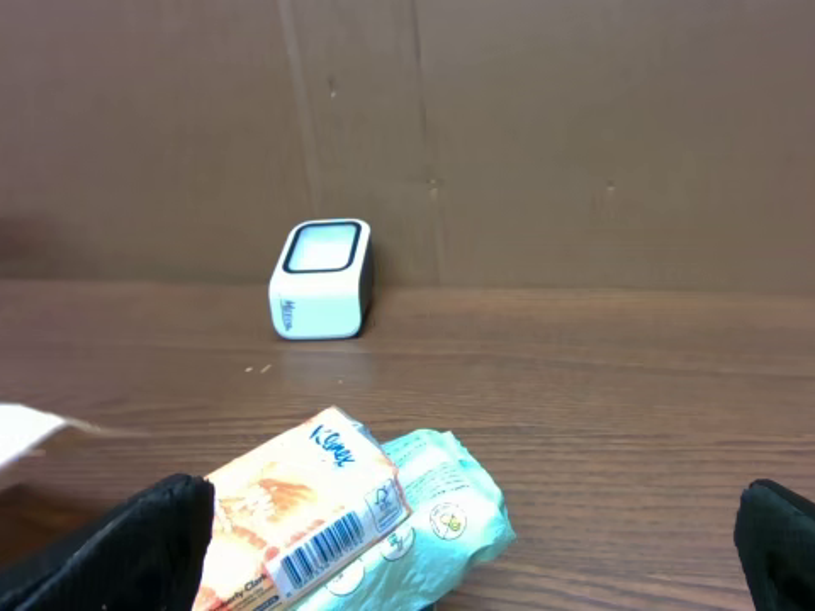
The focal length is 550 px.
**Question:** What direction, left or right, puts the gripper in line with the orange Kleenex tissue pack at column 313, row 503?
**Answer:** With the gripper as reference, the orange Kleenex tissue pack at column 313, row 503 sits to the left.

**Question:** how far from the teal pack at column 455, row 533 are the gripper tips right now
Use centimeters.
**Answer:** The distance separating the teal pack at column 455, row 533 from the fingertips is 10.3 cm.

**Question:** How much reach is still needed along the approach axis to get level with the orange Kleenex tissue pack at column 313, row 503, in centimeters?
**Answer:** Ignoring sideways offset, the orange Kleenex tissue pack at column 313, row 503 is ahead of the fingertips along the gripper's axis by 6.2 cm.

